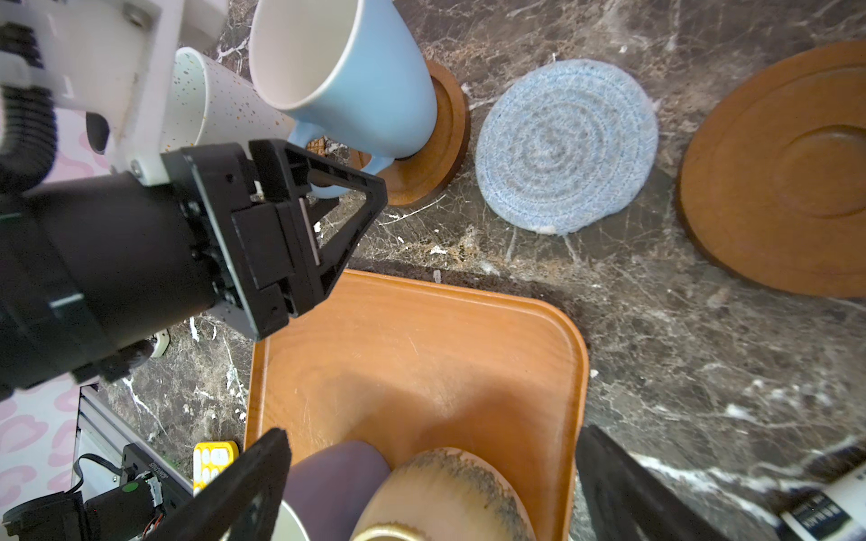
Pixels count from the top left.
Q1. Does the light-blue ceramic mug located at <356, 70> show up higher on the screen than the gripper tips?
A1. Yes.

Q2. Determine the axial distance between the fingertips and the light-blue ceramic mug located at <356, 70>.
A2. Around 111 mm to go.

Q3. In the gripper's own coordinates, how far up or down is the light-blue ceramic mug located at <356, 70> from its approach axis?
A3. Shift 104 mm up.

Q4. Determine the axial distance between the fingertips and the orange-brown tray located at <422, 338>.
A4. Around 131 mm to go.

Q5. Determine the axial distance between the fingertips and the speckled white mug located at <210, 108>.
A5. Around 180 mm to go.

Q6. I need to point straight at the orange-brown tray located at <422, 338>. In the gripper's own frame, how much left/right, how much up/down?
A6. You'd move 7 mm left and 64 mm down.

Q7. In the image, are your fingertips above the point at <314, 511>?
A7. Yes.

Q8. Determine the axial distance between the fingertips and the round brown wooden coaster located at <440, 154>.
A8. Around 181 mm to go.

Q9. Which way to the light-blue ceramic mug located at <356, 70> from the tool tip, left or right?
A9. Left, that's it.

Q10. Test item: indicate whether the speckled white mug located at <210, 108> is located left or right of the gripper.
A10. Left for the speckled white mug located at <210, 108>.

